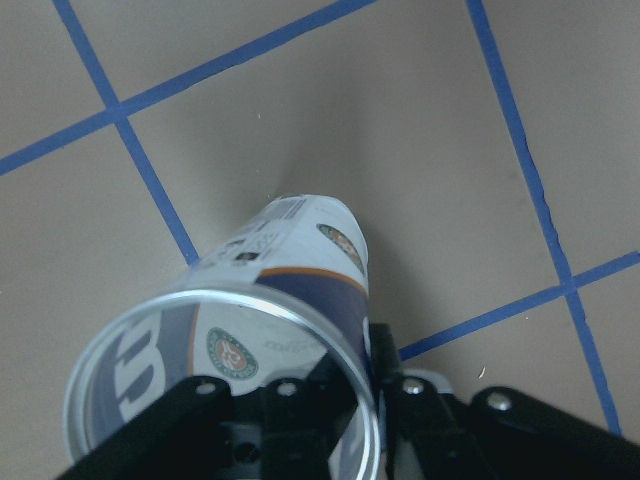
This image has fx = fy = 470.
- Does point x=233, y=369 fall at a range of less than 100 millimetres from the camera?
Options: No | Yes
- No
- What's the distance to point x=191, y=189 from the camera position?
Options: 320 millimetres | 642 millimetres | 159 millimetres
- 320 millimetres
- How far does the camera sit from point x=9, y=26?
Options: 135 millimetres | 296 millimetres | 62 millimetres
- 296 millimetres
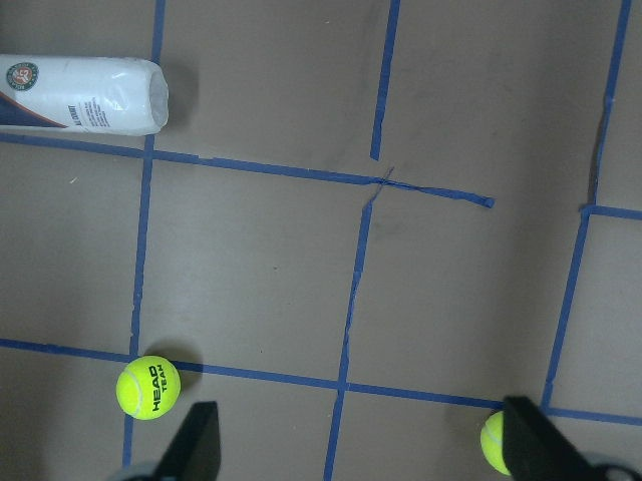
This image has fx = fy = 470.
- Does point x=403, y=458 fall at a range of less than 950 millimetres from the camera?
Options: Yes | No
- Yes
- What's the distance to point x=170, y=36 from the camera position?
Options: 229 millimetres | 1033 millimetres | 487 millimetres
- 487 millimetres
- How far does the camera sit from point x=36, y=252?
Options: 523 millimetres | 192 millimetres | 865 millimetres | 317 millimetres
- 523 millimetres
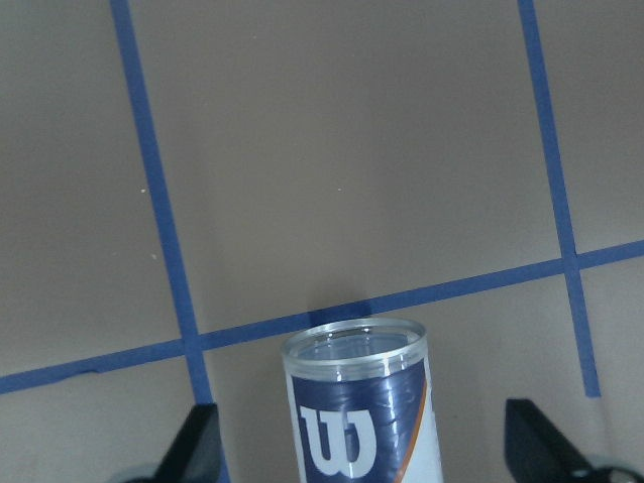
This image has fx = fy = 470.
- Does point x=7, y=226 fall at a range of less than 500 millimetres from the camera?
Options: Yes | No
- Yes
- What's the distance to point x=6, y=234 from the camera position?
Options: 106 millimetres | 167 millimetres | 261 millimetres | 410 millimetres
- 261 millimetres
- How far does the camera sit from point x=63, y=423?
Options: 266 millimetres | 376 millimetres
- 266 millimetres
